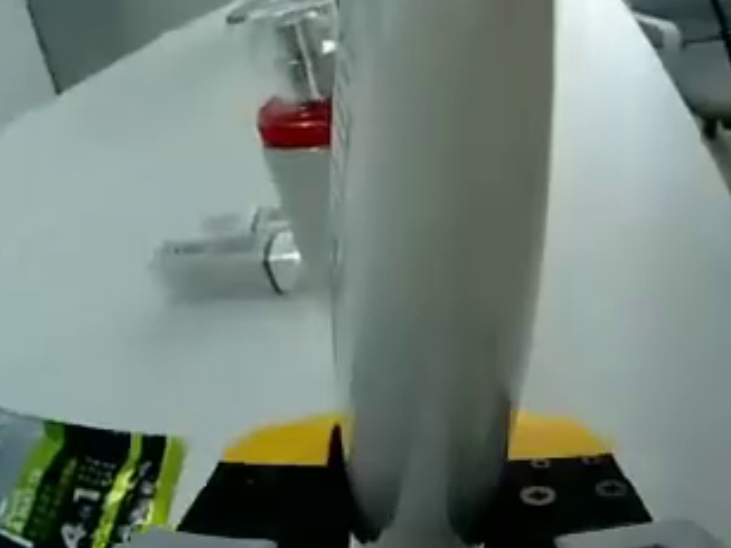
[request] i need the depth for point [160, 145]
(in centimetres)
[reply] Maybe 53.1 cm.
[request] Quick one: depth of point [86, 376] in centimetres?
[reply] Its depth is about 26.6 cm.
[request] Estimate, in the real 3D scene, the distance from point [91, 257] to point [281, 117]. (in centimetres)
[reply] 29.1 cm
[request] How far back from the lens is point [91, 257] in centimetres?
[reply] Depth: 36.9 cm.
